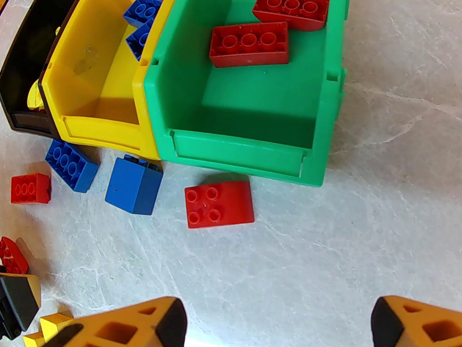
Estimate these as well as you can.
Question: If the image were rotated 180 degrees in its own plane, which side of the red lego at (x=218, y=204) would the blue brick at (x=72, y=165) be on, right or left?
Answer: right

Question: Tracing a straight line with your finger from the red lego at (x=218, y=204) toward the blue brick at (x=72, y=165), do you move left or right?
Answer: left

